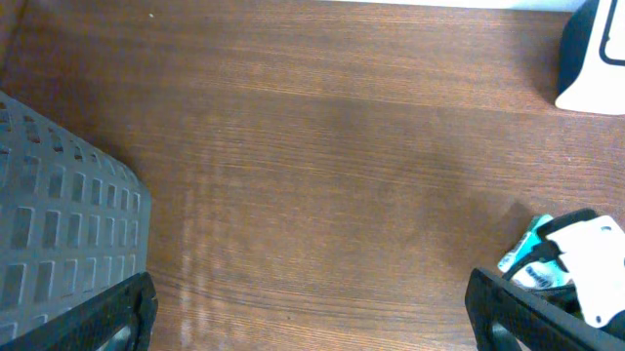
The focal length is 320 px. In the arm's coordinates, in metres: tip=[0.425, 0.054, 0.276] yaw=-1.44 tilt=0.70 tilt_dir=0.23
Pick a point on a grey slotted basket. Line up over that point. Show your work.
Grey slotted basket: at (74, 198)
Where the gripper would land: (332, 263)
Error right in the picture: about -0.209 m
Error up in the picture: about 0.053 m
Picture right, in the arm's axes = (cos(yaw), sin(yaw)) = (cos(-1.44), sin(-1.44)) = (0.130, -0.991)
Picture up, in the arm's axes = (-sin(yaw), cos(yaw)) = (0.991, 0.130)
Move = error right * picture right + error up * picture up = -0.209 * (0.130, -0.991) + 0.053 * (0.991, 0.130) = (0.025, 0.214) m
Goal = tip + move = (0.425, 0.054) + (0.025, 0.214) = (0.450, 0.268) m
Distance to move = sqrt(0.025^2 + 0.214^2) = 0.215 m
Lined up before the move (within 0.02 m)? 0.215 >= 0.02, so no
